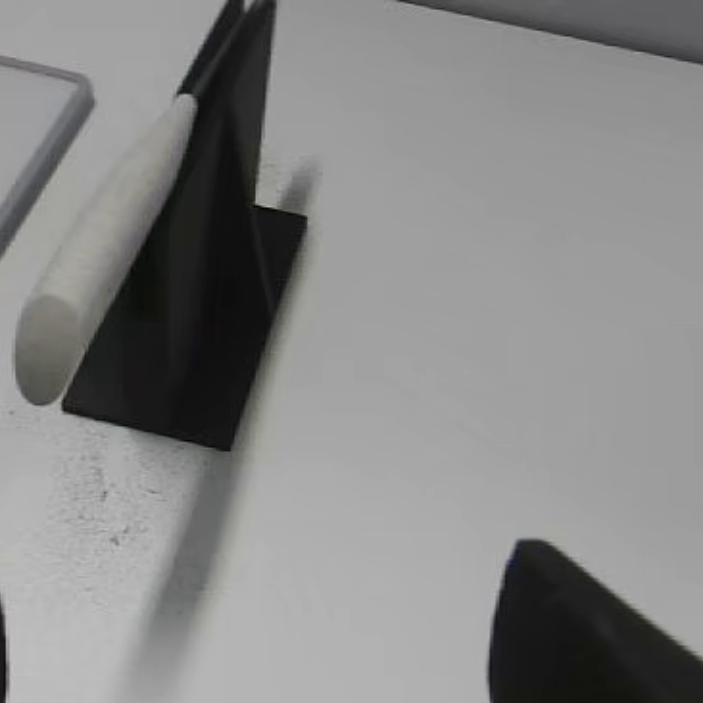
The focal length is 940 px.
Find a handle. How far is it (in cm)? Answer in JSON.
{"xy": [108, 239], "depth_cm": 27.5}
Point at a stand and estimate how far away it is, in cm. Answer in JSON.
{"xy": [204, 289], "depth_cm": 41.4}
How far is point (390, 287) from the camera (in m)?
0.48
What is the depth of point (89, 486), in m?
0.40
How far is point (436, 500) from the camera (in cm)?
40.4
